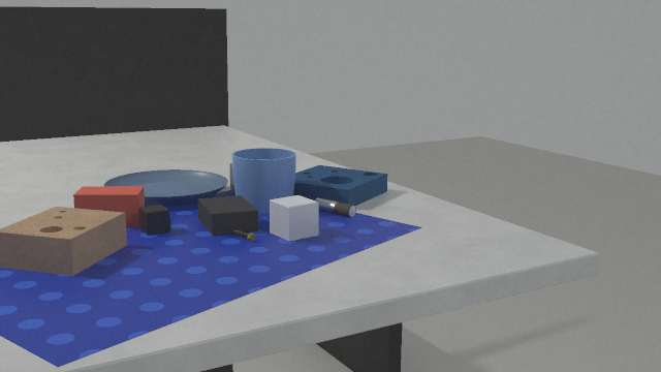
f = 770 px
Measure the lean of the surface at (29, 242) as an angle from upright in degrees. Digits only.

0

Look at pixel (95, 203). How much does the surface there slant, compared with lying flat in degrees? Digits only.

90

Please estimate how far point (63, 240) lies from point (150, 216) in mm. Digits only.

166

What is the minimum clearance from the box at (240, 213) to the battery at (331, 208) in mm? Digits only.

106

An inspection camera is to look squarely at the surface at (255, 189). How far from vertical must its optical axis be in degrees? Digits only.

84

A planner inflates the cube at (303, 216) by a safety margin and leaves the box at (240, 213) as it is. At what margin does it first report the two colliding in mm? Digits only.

18

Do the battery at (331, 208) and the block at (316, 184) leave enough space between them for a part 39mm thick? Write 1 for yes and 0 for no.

0

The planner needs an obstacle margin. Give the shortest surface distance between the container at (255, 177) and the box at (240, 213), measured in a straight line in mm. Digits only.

15

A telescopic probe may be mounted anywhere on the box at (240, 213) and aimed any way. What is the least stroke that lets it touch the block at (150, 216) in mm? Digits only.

48

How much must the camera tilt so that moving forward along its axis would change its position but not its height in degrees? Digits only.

13

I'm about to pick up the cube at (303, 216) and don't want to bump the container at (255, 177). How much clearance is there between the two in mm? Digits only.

79

